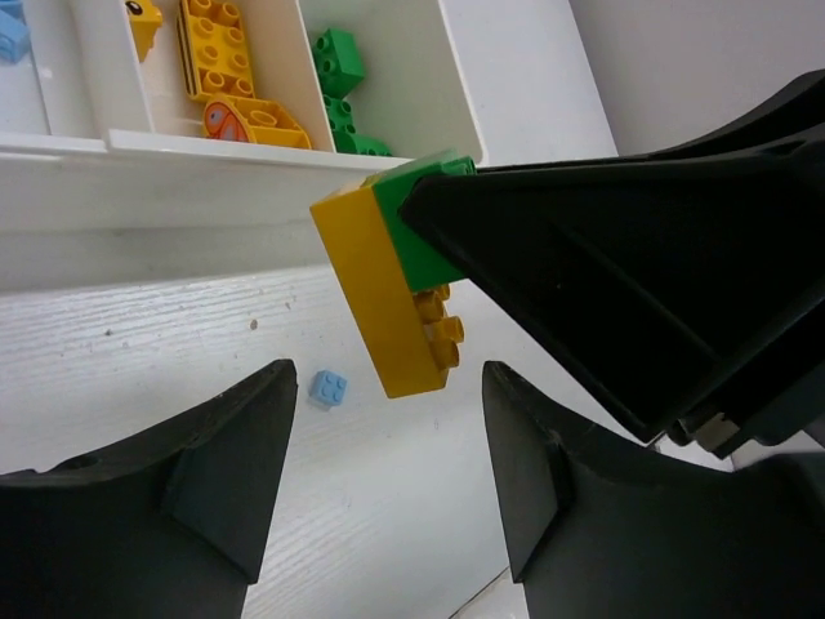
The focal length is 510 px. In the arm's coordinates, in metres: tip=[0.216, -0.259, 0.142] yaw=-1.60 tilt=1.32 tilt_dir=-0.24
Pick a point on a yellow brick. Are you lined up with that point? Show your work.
Yellow brick: at (414, 355)
Where the gripper would land if lowered vertically: (395, 371)
Error right in the image ~ 0.003 m
Error up in the image ~ 0.004 m
Image right, in the arm's axes = (cos(yaw), sin(yaw)) = (cos(-1.60), sin(-1.60)) = (-0.029, -1.000)
Image up, in the arm's axes = (-sin(yaw), cos(yaw)) = (1.000, -0.029)
Move = error right * image right + error up * image up = 0.003 * (-0.029, -1.000) + 0.004 * (1.000, -0.029) = (0.004, -0.003) m
Goal = tip + move = (0.216, -0.259) + (0.004, -0.003) = (0.220, -0.262) m
Length of the move = sqrt(0.004**2 + (-0.003)**2) = 0.005 m
Lined up (within 0.02 m)? 0.005 < 0.02, so yes
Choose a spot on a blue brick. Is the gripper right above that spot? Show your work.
Blue brick: at (328, 390)
Where the gripper would land if lowered vertically: (395, 371)
Error right in the image ~ 0.054 m (measured in the arm's xy plane; from this camera angle, the point appears left of the landing spot)
Error up in the image ~ 0.024 m (measured in the arm's xy plane; from this camera angle, the point appears below the landing spot)
Image right, in the arm's axes = (cos(yaw), sin(yaw)) = (cos(-1.60), sin(-1.60)) = (-0.029, -1.000)
Image up, in the arm's axes = (-sin(yaw), cos(yaw)) = (1.000, -0.029)
Move = error right * image right + error up * image up = 0.054 * (-0.029, -1.000) + 0.024 * (1.000, -0.029) = (0.022, -0.055) m
Goal = tip + move = (0.216, -0.259) + (0.022, -0.055) = (0.238, -0.314) m
Length of the move = sqrt(0.022**2 + (-0.055)**2) = 0.059 m
Lined up (within 0.02 m)? 0.059 >= 0.02, so no
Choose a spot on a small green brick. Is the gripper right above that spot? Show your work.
Small green brick: at (339, 67)
Where the gripper would land if lowered vertically: (395, 371)
Error right in the image ~ 0.029 m (measured in the arm's xy plane; from this camera angle, the point appears left of the landing spot)
Error up in the image ~ 0.218 m
Image right, in the arm's axes = (cos(yaw), sin(yaw)) = (cos(-1.60), sin(-1.60)) = (-0.029, -1.000)
Image up, in the arm's axes = (-sin(yaw), cos(yaw)) = (1.000, -0.029)
Move = error right * image right + error up * image up = 0.029 * (-0.029, -1.000) + 0.218 * (1.000, -0.029) = (0.217, -0.035) m
Goal = tip + move = (0.216, -0.259) + (0.217, -0.035) = (0.433, -0.294) m
Length of the move = sqrt(0.217**2 + (-0.035)**2) = 0.220 m
Lined up (within 0.02 m)? 0.220 >= 0.02, so no
